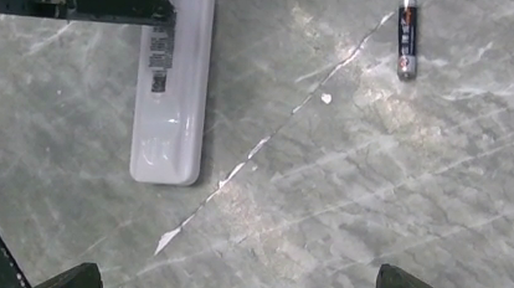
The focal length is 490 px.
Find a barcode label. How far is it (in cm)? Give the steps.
Position in the image: (163, 37)
Edges: (158, 92), (163, 27)
Size in the image = sqrt((163 - 158)**2 + (92 - 27)**2) = 65 px
True size ~ 4.2 cm
Distance from the camera = focal length * true size / size in the image = 490 * 4.2 / 65 = 31.7 cm
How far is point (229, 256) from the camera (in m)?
0.314
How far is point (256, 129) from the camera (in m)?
0.311
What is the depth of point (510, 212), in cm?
25.5
